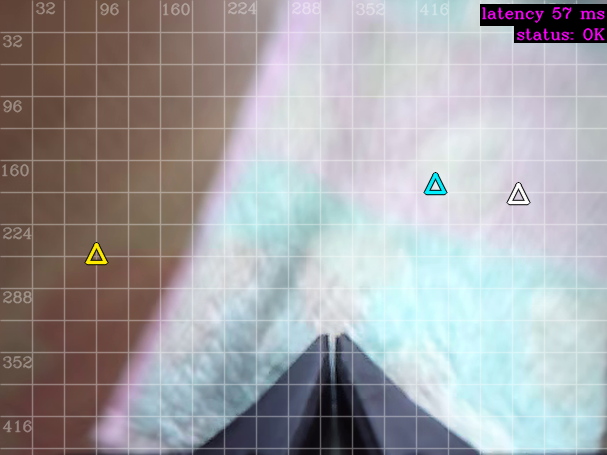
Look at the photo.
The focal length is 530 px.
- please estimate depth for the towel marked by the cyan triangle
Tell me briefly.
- 17.7 centimetres from the camera.
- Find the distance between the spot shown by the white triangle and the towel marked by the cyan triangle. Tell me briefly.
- Roughly 2.8 centimetres.
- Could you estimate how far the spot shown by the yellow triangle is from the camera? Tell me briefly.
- 16.5 centimetres from the camera.
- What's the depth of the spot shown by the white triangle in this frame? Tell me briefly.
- The camera is 17.8 centimetres from the spot shown by the white triangle.
